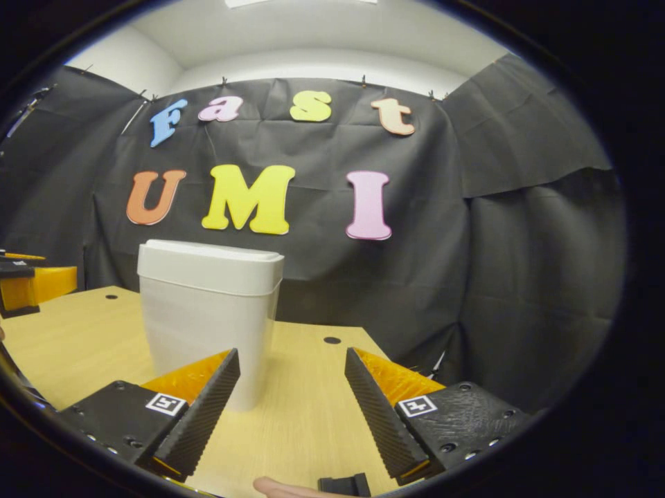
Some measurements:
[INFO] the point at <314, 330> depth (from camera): 29 inches
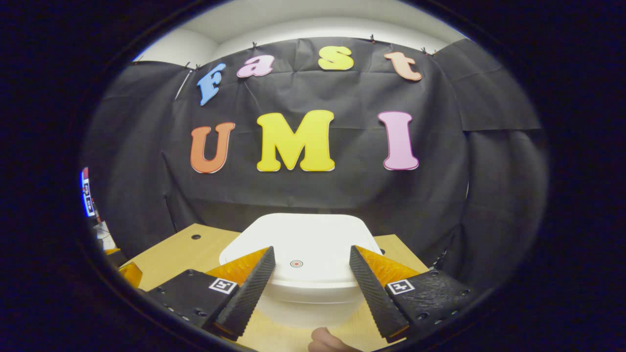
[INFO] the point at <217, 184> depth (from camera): 27 inches
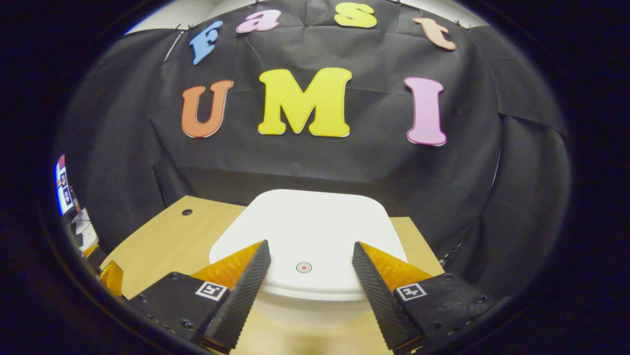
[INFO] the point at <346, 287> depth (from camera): 5 inches
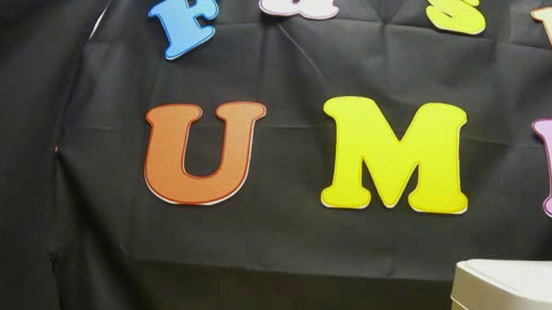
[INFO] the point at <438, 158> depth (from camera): 29 inches
